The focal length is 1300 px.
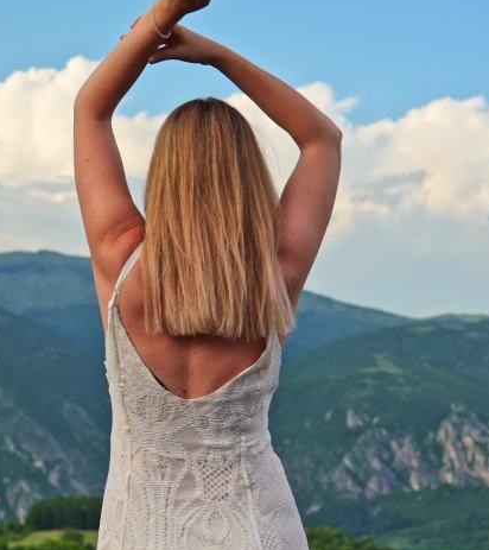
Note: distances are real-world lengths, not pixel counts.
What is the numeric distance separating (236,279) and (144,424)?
419 millimetres

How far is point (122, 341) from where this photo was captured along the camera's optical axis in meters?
3.02

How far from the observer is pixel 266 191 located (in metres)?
2.98

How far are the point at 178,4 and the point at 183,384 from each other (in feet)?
2.93

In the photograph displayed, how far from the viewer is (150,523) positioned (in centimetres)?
297

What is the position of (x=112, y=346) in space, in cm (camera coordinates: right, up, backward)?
(-31, -17, -304)

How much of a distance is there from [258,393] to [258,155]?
0.55m

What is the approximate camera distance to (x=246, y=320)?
2957 mm

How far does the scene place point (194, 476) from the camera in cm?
301

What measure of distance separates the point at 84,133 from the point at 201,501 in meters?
0.93

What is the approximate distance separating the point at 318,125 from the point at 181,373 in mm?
757

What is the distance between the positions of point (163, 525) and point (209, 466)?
17 cm

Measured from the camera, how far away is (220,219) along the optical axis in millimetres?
2874

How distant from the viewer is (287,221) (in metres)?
3.17

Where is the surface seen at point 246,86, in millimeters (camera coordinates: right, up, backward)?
(4, 479, -3311)

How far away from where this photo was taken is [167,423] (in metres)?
3.00

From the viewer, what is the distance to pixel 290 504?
305 cm

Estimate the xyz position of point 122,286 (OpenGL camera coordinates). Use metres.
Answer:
(-0.28, -0.03, -3.00)
